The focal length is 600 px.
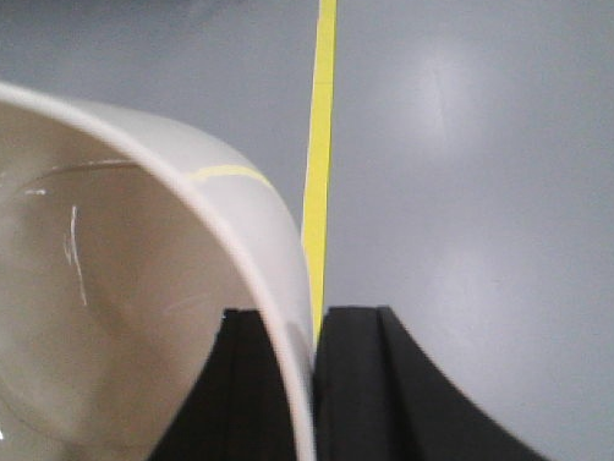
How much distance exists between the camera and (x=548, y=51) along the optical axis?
5.797 feet

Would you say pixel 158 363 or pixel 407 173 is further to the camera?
pixel 407 173

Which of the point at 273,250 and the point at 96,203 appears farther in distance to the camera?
the point at 96,203

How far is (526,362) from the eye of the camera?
1.21m

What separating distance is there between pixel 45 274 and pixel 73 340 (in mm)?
23

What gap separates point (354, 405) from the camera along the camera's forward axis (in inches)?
3.73

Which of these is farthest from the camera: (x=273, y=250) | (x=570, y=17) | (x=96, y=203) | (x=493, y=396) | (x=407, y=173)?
(x=570, y=17)

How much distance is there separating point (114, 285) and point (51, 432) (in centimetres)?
4.9

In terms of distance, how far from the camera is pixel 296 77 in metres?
1.72

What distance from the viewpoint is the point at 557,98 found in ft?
5.40

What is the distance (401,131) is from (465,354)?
0.64 metres

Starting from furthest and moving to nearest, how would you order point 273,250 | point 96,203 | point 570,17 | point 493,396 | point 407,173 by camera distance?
point 570,17
point 407,173
point 493,396
point 96,203
point 273,250

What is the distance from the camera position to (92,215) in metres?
0.18

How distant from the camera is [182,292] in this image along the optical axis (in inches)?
7.41

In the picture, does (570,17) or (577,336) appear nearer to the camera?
(577,336)

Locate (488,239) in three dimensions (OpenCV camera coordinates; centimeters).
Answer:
(41.1, 1.9, 138.0)

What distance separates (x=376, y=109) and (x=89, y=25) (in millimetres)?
961

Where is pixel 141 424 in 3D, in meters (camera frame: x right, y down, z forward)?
(-0.051, 0.059, 0.191)

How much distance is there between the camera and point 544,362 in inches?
47.48

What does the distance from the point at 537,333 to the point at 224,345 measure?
1250 millimetres

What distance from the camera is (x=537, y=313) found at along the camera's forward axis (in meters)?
1.27

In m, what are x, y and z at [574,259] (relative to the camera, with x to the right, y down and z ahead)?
(0.586, 0.063, 1.344)

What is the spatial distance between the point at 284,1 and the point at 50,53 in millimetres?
752
